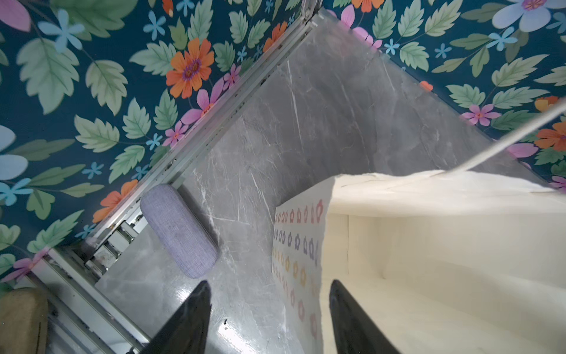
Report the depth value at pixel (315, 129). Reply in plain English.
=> Approximately 416 mm.
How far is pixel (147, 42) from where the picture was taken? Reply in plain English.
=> About 250 mm.
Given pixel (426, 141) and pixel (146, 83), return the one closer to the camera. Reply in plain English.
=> Going with pixel (146, 83).
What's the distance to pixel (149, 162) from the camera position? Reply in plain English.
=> Roughly 392 mm from the viewpoint.
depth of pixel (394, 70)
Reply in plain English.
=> 473 mm.
